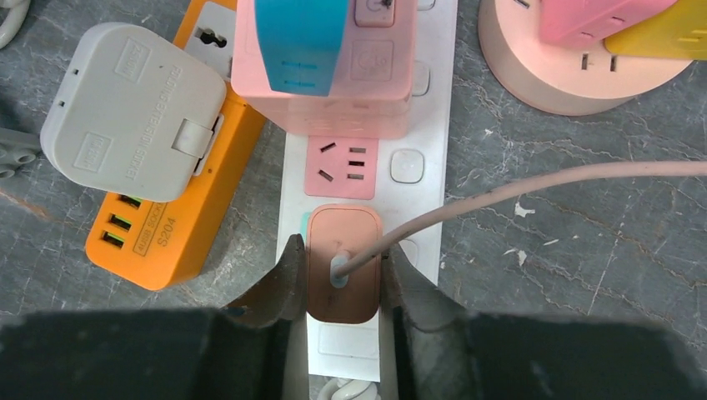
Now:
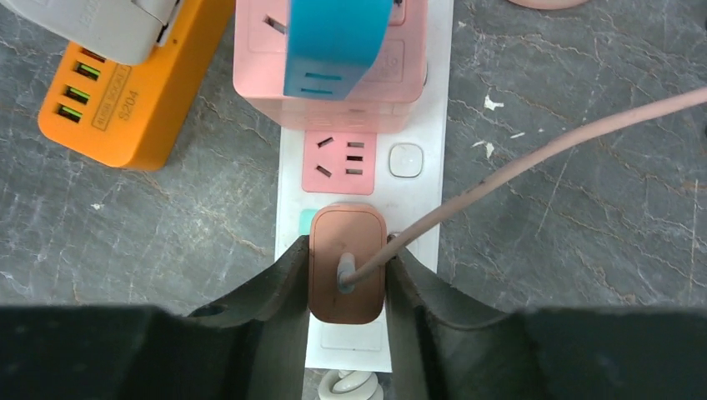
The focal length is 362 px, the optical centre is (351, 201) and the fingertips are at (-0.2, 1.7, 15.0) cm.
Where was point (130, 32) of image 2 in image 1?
[169, 173]
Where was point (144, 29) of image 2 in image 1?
[182, 167]
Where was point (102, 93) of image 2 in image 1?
[143, 221]
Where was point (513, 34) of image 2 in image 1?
[542, 140]
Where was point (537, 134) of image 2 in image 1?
[571, 241]
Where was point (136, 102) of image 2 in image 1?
[173, 228]
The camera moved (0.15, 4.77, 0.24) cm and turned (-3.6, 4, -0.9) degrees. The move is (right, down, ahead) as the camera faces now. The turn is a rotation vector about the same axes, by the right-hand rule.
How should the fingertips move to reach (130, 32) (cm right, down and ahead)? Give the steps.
In image 1: (169, 173)
Lens distortion: small
Without the rotation = (169, 173) rotated by (3.6, -4, 0.9) degrees = (135, 145)
Disparity in y = 145 - 32 = 113 px
Pixels from centre = 145 - 201 = -56 px
Depth = (focal length × move down - pixels from centre × move ahead) / disparity = (362 × 4.77 - (-56) × 0.24) / 113 = (1726.74 - (-13.44)) / 113 = 1740.18 / 113 = 15.4 cm
Right of the camera = (x - centre x) × depth / focal length = (130 - 351) × 15.4 / 362 = -9.4 cm
Down from the camera = (y - centre y) × depth / focal length = (32 - 201) × 15.4 / 362 = -7.2 cm
Offset = (right, down, depth) - fingertips = (-9.4, -7.2, 15.4) - (-0.2, 1.7, 15.0) = (-9.2, -8.9, 0.4) cm
Would the fingertips close on that exact spot? no
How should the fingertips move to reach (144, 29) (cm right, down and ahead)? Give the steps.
In image 1: (182, 167)
Lens distortion: small
Without the rotation = (182, 167) rotated by (3.6, -4, 0.9) degrees = (149, 139)
Disparity in y = 139 - 29 = 110 px
Pixels from centre = 139 - 201 = -62 px
Depth = (focal length × move down - pixels from centre × move ahead) / disparity = (362 × 4.77 - (-62) × 0.24) / 110 = (1726.74 - (-14.88)) / 110 = 1741.62 / 110 = 15.8 cm
Right of the camera ≈ -9.2 cm
Down from the camera ≈ -7.6 cm
Offset = (right, down, depth) - fingertips = (-9.2, -7.6, 15.8) - (-0.2, 1.7, 15.0) = (-9.0, -9.3, 0.8) cm
Would the fingertips close on that exact spot? no
